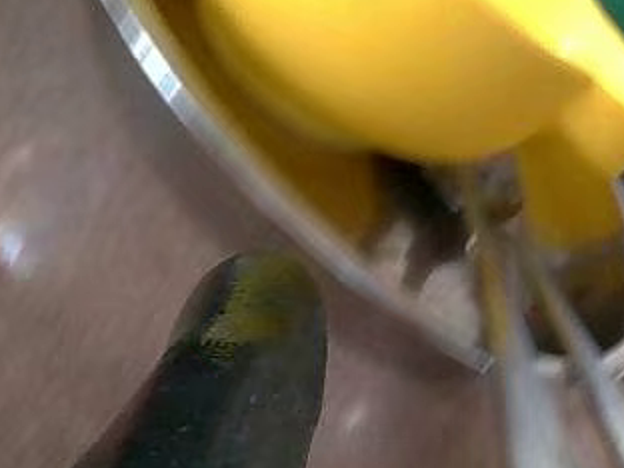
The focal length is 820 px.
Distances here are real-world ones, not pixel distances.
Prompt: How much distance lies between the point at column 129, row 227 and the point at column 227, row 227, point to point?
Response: About 2.0 cm, straight-line.

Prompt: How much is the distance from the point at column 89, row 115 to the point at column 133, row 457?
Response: I get 9.4 cm.

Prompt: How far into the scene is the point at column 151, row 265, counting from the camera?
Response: 13.8 cm.

